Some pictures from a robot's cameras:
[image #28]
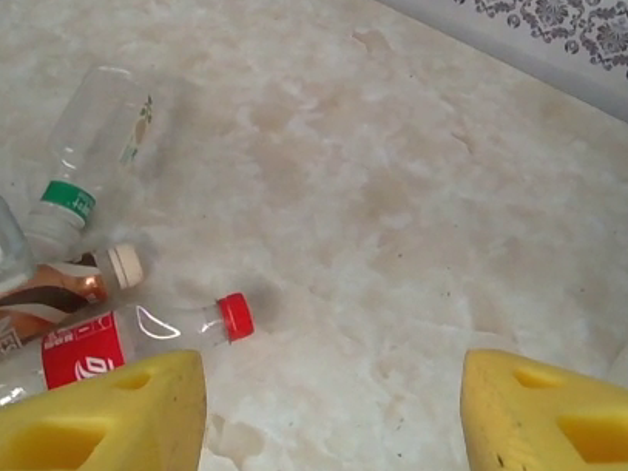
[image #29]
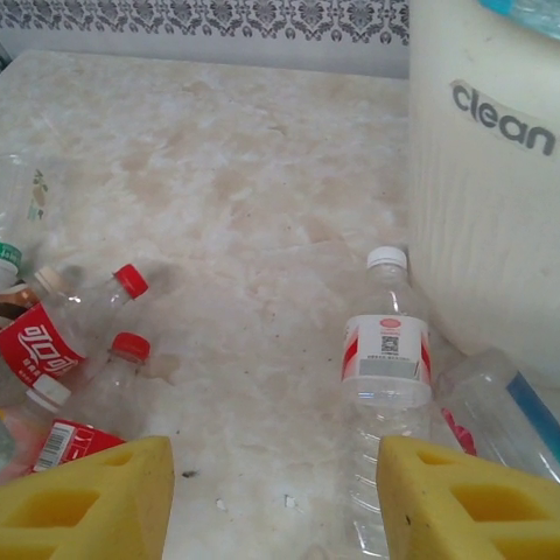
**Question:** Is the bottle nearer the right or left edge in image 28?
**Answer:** left

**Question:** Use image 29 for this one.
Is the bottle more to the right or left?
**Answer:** right

